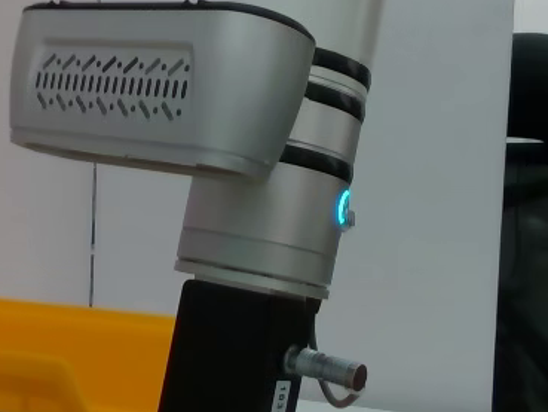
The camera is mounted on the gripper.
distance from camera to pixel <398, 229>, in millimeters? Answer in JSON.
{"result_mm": 834}
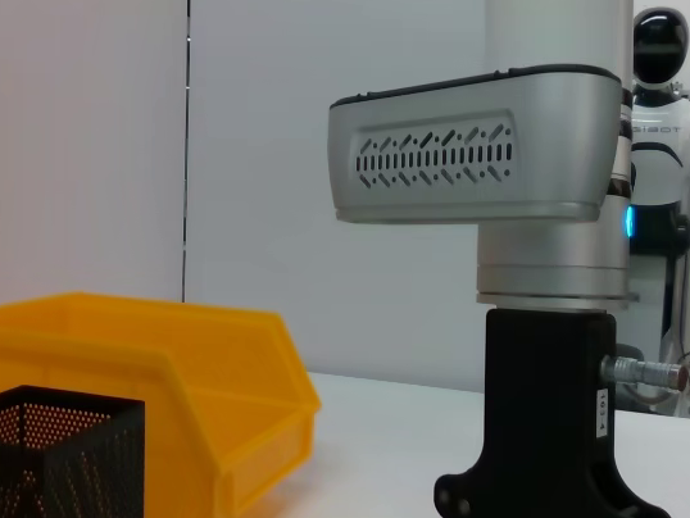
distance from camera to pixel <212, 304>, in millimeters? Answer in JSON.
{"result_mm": 913}
